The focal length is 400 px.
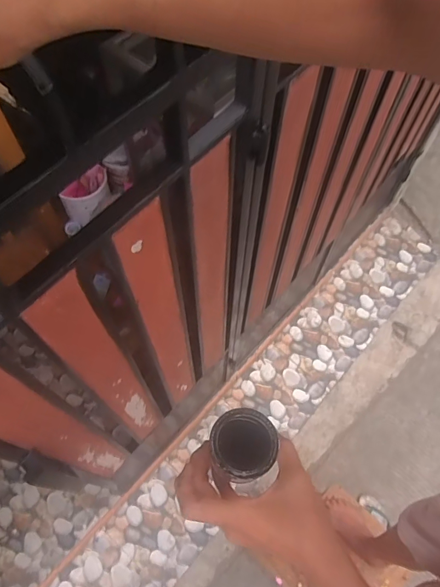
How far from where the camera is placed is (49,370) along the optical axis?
78.7 cm

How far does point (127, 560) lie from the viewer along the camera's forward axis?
5.101ft

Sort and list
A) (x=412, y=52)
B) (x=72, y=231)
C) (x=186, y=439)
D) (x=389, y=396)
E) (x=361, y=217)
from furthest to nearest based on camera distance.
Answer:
(x=361, y=217), (x=389, y=396), (x=186, y=439), (x=72, y=231), (x=412, y=52)

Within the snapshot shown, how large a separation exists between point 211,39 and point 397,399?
2138mm

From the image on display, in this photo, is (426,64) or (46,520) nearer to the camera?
(426,64)

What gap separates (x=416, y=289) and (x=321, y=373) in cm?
76.8

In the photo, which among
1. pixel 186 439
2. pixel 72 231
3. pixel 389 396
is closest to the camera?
pixel 72 231

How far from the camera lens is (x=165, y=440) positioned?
5.832ft

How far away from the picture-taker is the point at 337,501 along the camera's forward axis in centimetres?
114.8

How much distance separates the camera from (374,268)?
2365mm

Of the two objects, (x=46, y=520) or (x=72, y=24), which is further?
(x=46, y=520)

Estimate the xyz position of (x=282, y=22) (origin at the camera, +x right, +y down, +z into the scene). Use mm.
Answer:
(38, -170, 279)

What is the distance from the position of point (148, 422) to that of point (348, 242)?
1680mm

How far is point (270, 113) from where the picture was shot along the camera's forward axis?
738 mm

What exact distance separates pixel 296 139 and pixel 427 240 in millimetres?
1863

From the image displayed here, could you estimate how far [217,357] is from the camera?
1.548m

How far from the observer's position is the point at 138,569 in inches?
61.26

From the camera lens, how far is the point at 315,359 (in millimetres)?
2119

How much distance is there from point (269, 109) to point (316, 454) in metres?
1.709

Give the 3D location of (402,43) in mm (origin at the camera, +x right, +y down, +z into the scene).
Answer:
(112, -153, 277)

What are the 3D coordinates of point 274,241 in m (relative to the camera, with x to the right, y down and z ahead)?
(0.171, -0.156, 1.341)

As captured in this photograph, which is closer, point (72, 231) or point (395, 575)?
point (395, 575)

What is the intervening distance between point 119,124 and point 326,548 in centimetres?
47.0
